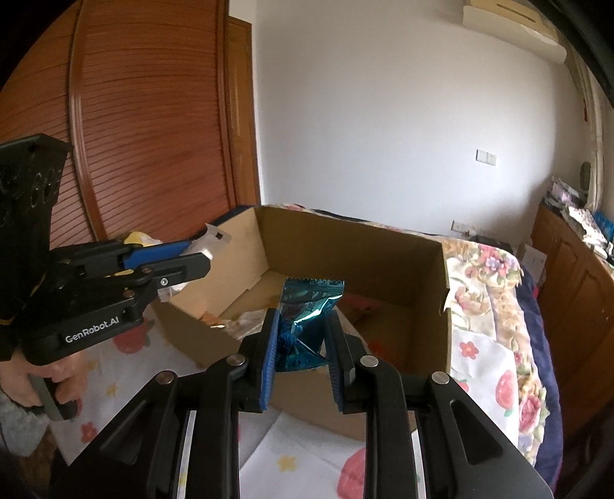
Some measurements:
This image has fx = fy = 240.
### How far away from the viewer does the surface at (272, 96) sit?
174.8 centimeters

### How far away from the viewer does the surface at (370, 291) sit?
36.8 centimeters

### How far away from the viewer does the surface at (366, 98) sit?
144.8 centimeters

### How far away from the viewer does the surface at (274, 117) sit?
185.1 centimeters

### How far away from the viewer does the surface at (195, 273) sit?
15.6 centimeters

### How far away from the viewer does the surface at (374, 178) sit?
176.3 centimeters

